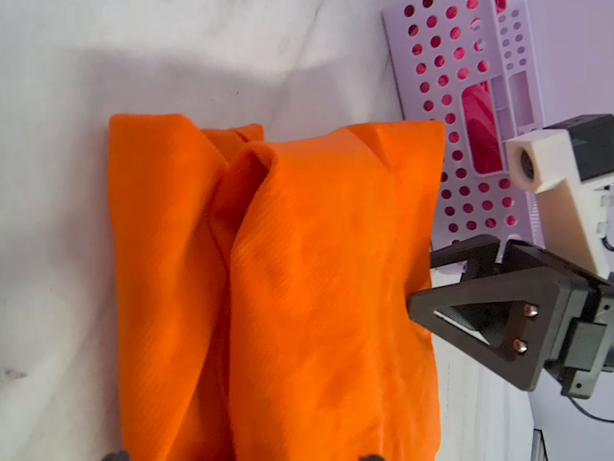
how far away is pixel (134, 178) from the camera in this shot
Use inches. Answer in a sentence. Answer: The depth of pixel (134, 178) is 4.8 in.
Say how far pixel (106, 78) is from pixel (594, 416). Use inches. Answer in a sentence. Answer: The distance of pixel (106, 78) from pixel (594, 416) is about 34.1 in.
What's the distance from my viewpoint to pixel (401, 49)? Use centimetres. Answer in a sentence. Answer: Pixel (401, 49) appears at a camera distance of 37.4 cm.
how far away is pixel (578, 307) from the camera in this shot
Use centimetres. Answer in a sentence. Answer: From the lens, pixel (578, 307) is about 24.2 cm away.
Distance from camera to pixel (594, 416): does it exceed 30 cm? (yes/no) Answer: yes
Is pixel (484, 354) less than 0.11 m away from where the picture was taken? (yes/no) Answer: no
